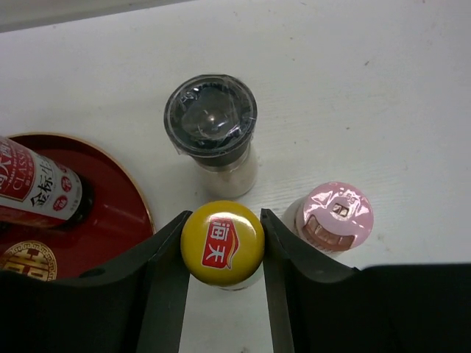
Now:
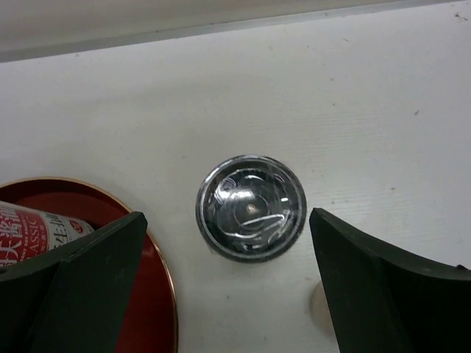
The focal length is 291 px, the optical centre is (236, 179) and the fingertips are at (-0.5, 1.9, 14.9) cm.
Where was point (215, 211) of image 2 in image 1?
[180, 117]
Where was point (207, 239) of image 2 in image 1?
[174, 140]
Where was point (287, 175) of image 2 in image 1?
[240, 87]
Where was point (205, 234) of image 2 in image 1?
[172, 137]
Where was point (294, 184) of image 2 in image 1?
[246, 93]
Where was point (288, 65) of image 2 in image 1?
[252, 27]
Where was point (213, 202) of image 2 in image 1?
[178, 110]
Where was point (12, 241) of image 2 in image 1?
[3, 158]
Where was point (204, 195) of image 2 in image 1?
[171, 106]
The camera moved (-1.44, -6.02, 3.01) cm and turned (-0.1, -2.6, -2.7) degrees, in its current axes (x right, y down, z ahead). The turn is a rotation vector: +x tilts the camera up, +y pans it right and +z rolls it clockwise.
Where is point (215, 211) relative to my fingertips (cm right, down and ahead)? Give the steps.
Same point in image 1: (180, 117)
Lens distortion: small
Without the rotation = (180, 117) rotated by (0.1, 2.6, 2.7) degrees = (197, 115)
Parallax in y = 115 − 211 = -96 px
Pixels from centre = 115 − 179 = -64 px
Depth = (focal length × move down − pixels from centre × move ahead) / parallax = (291 × (-6.02) − (-64) × 3.01) / (-96) = (-1751.82 − (-192.64)) / (-96) = -1559.18 / (-96) = 16.2 cm
Right of the camera = (x − centre x) × depth / focal length = (215 − 236) × 16.2 / 291 = -1.2 cm
Down from the camera = (y − centre y) × depth / focal length = (211 − 179) × 16.2 / 291 = 1.8 cm
Offset = (right, down, depth) − fingertips = (-1.2, 1.8, 16.2) − (-0.5, 1.9, 14.9) = (-0.7, -0.1, 1.3) cm
Between the fingers? maybe
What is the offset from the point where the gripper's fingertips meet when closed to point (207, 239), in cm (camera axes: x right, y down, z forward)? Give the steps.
Same point in image 1: (174, 140)
Lens distortion: small
Without the rotation = (174, 140) rotated by (0.1, 2.6, 2.7) degrees = (190, 137)
Parallax in y = 137 − 239 = -102 px
Pixels from centre = 137 − 179 = -42 px
Depth = (focal length × move down − pixels from centre × move ahead) / parallax = (291 × (-6.02) − (-42) × 3.01) / (-102) = (-1751.82 − (-126.42)) / (-102) = -1625.4 / (-102) = 15.9 cm
Right of the camera = (x − centre x) × depth / focal length = (207 − 236) × 15.9 / 291 = -1.6 cm
Down from the camera = (y − centre y) × depth / focal length = (239 − 179) × 15.9 / 291 = 3.3 cm
Offset = (right, down, depth) − fingertips = (-1.6, 3.3, 15.9) − (-0.5, 1.9, 14.9) = (-1.1, 1.4, 1.0) cm
Between the fingers? maybe
